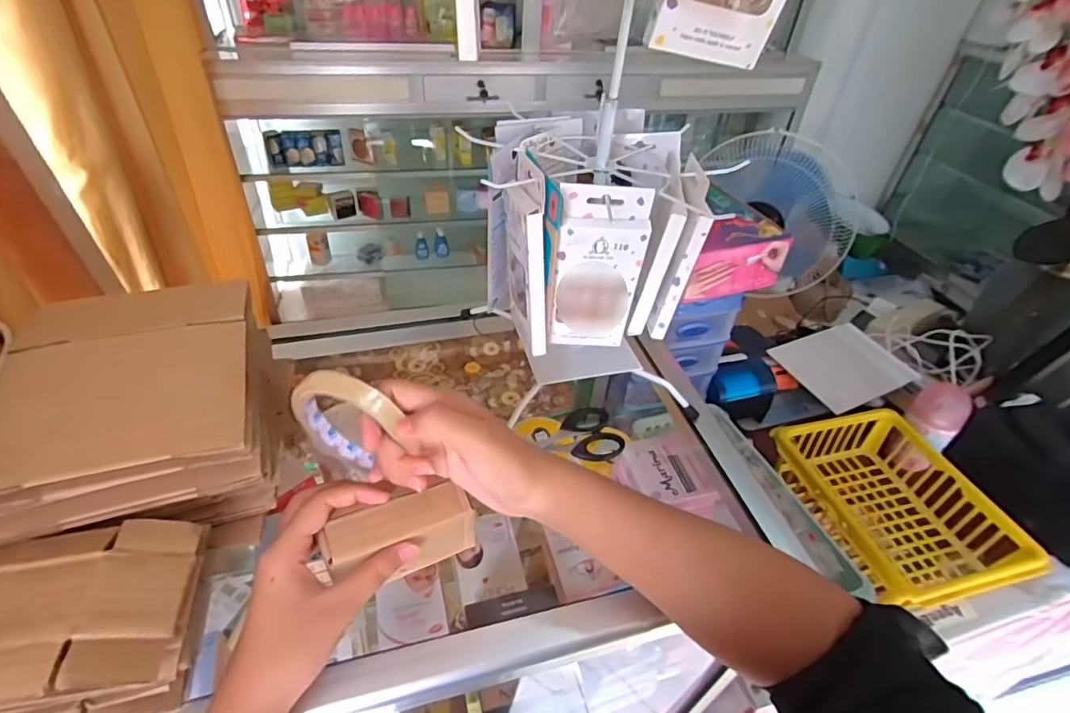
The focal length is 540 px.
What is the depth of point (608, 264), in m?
0.41
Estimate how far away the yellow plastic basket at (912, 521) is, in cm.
69.6
